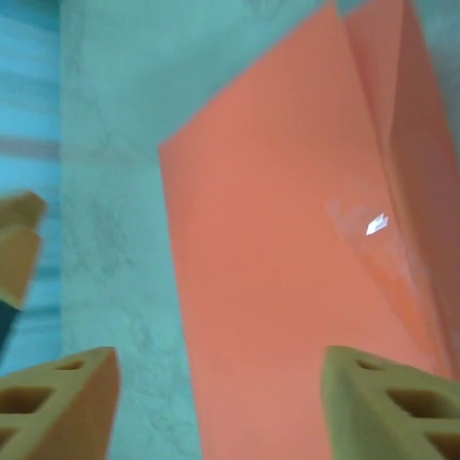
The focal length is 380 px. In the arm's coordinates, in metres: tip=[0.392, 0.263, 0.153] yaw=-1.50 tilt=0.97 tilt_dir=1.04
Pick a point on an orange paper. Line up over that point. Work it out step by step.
Orange paper: pixel (280, 174)
Spot straight below the gripper: (364, 323)
Error right in the image ≈ -0.039 m
Error up in the image ≈ 0.058 m
Image right, in the arm's axes = (cos(yaw), sin(yaw)) = (cos(-1.50), sin(-1.50)) = (0.071, -0.997)
Image up, in the arm's axes = (-sin(yaw), cos(yaw)) = (0.997, 0.071)
Move = error right * image right + error up * image up = -0.039 * (0.071, -0.997) + 0.058 * (0.997, 0.071) = (0.055, 0.043) m
New position = tip + move = (0.392, 0.263) + (0.055, 0.043) = (0.447, 0.306) m
Distance to move = sqrt(0.055^2 + 0.043^2) = 0.070 m
Lined up before the move (within 0.02 m)? 0.070 >= 0.02, so no
